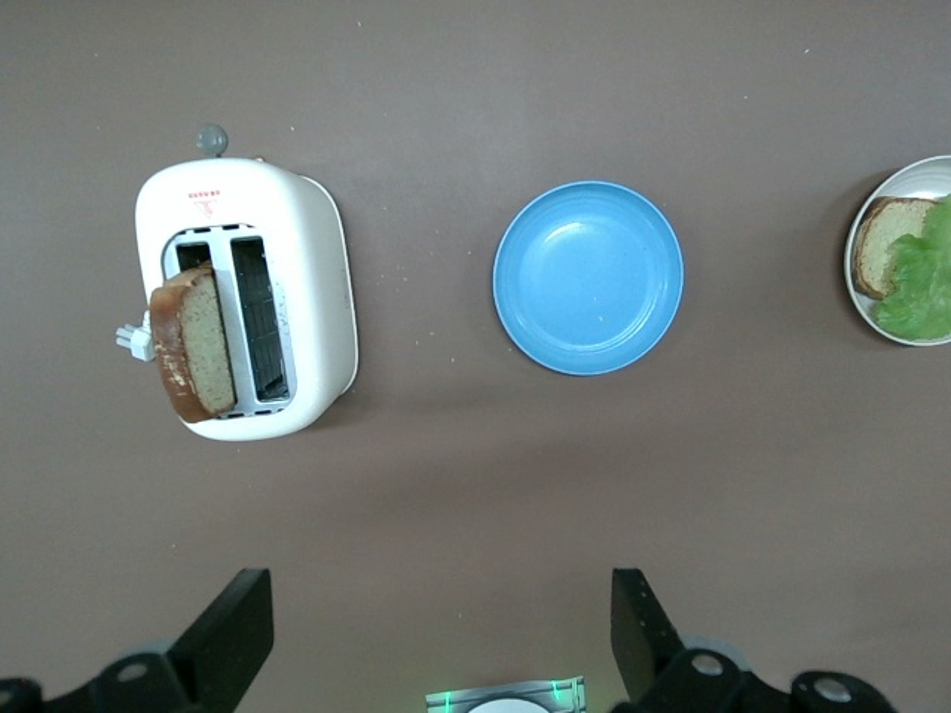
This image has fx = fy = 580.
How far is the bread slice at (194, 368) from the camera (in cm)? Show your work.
Actual size ≈ 10.3 cm
Opposite edges: (178, 276), (203, 419)
Apparent size = √((203 - 178)² + (419 - 276)²) = 145 px
Depth = focal length · actual size / apparent size = 580 · 10.3 / 145 = 41.2 cm
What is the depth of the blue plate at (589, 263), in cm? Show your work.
Actual size ≈ 20.0 cm
Opposite edges: (588, 181), (588, 375)
Apparent size = 375 - 181 = 194 px
Depth = focal length · actual size / apparent size = 580 · 20.0 / 194 = 59.8 cm
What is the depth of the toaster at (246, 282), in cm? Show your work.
Actual size ≈ 21.7 cm
Opposite edges: (226, 158), (272, 435)
Apparent size = √((272 - 226)² + (435 - 158)²) = 281 px
Depth = focal length · actual size / apparent size = 580 · 21.7 / 281 = 44.8 cm
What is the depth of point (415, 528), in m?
0.662
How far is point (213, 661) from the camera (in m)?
0.118
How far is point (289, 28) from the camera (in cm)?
56.0
